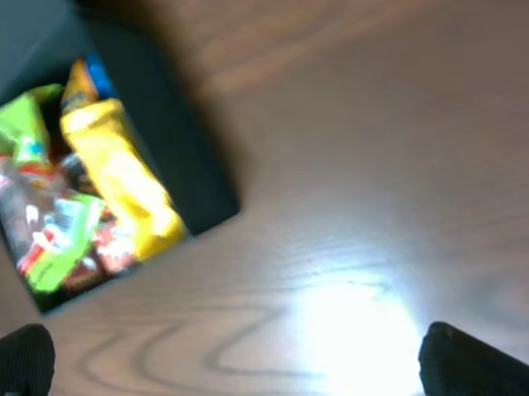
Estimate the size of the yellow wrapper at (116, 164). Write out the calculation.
Physical span ≈ 12.1 cm
Edge pixels: (86, 107), (161, 250)
Apparent span = sqrt((161 - 86)^2 + (250 - 107)^2) = 161 px
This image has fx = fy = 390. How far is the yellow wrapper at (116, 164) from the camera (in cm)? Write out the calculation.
Distance from the camera = focal length * physical span / apparent span = 390 * 12.1 / 161 = 29.3 cm
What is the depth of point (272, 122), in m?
0.296
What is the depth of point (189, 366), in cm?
39.1
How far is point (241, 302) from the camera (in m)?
0.345
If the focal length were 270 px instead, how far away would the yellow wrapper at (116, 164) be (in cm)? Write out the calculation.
Distance from the camera = focal length * physical span / apparent span = 270 * 12.1 / 161 = 20.3 cm
